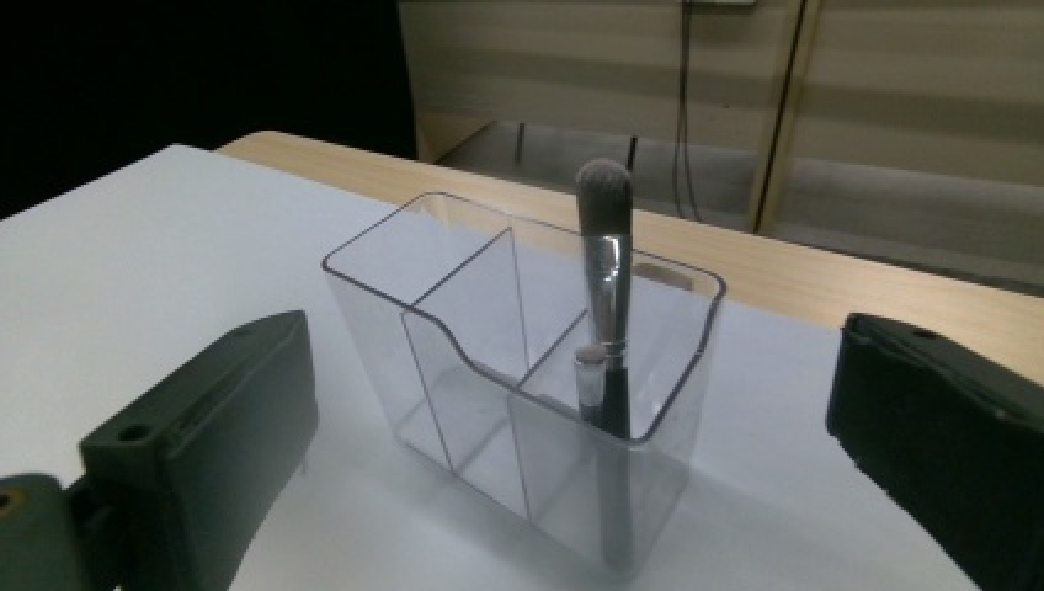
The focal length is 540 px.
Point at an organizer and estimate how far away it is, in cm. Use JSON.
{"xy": [459, 277], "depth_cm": 19.0}
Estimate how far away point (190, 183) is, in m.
0.496
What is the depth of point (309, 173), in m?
0.541
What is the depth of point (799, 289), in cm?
33.9
